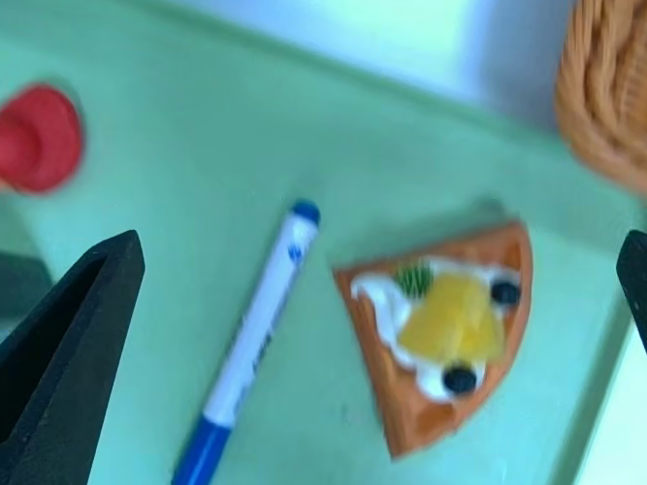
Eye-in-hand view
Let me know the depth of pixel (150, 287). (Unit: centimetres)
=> 30.2
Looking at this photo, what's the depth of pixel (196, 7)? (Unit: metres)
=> 0.314
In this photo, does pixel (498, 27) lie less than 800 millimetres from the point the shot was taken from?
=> Yes
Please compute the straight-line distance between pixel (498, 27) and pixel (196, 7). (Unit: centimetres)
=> 14.7
